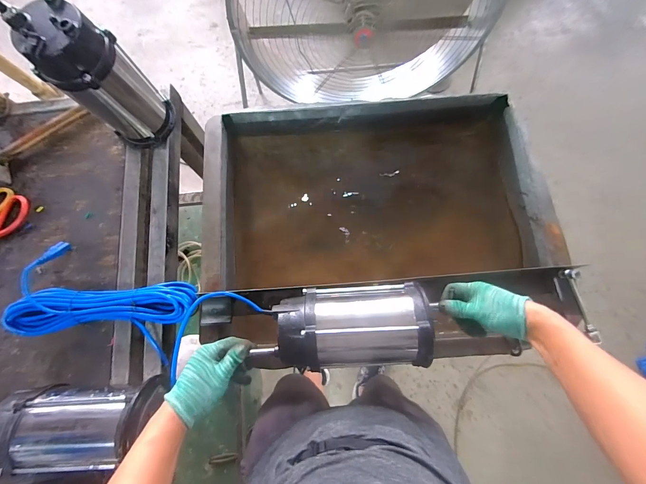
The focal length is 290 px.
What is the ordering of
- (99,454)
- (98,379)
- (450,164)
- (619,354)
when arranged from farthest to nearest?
1. (619,354)
2. (450,164)
3. (98,379)
4. (99,454)

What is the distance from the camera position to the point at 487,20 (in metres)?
0.85

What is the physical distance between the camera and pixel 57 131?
681mm

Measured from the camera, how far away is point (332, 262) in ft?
2.70

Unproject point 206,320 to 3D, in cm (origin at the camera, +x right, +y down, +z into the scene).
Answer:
(-23.1, 15.6, 56.9)

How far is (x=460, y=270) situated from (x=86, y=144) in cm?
95.9

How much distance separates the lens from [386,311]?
464 millimetres

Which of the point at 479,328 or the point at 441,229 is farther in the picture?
the point at 441,229

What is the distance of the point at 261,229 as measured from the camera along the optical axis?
813mm

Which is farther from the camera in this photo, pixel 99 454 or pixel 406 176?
pixel 406 176

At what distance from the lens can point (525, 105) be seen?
5.431 feet

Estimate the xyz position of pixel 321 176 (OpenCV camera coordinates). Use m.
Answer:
(-0.005, -0.186, 0.810)

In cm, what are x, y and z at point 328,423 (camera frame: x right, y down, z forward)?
(0.9, 26.7, 41.9)

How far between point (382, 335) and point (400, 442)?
143mm

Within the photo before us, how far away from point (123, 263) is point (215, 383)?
1.205 feet

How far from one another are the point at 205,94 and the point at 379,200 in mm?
1305

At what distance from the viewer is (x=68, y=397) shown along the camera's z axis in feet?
1.56

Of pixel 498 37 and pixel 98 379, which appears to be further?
pixel 498 37

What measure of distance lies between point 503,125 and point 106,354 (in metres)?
1.02

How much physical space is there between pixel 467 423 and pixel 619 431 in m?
1.09

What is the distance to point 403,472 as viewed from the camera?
0.33 meters

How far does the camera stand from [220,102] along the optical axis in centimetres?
155.3

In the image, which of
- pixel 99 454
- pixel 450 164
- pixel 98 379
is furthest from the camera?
pixel 450 164
